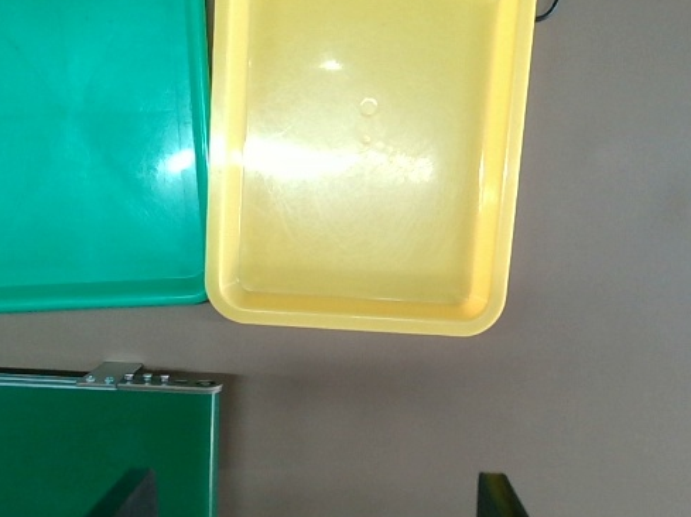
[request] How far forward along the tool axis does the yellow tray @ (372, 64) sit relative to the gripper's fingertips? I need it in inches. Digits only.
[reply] 13.5
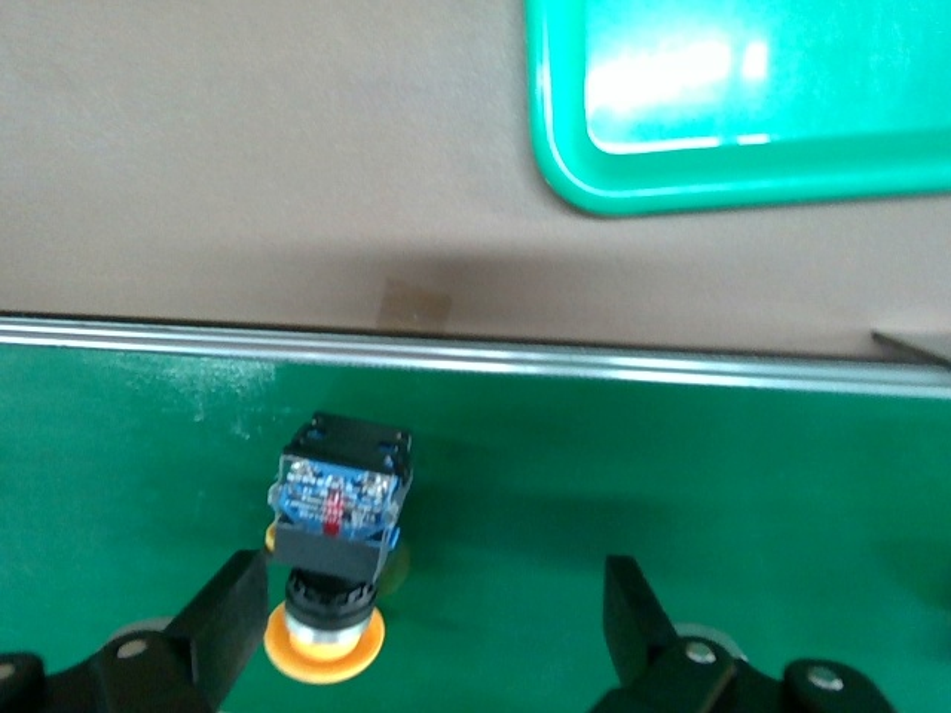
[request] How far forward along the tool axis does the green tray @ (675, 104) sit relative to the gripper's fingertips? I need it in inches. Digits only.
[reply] 2.6
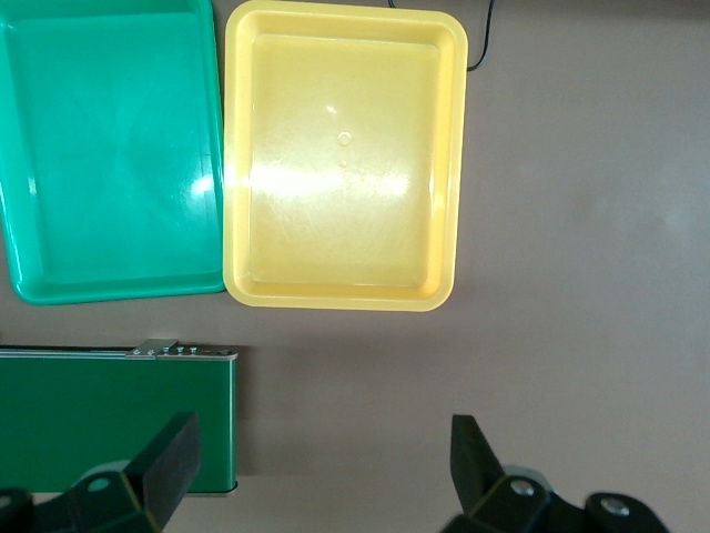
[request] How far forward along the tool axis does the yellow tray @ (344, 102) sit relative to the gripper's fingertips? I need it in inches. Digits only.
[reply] 14.2
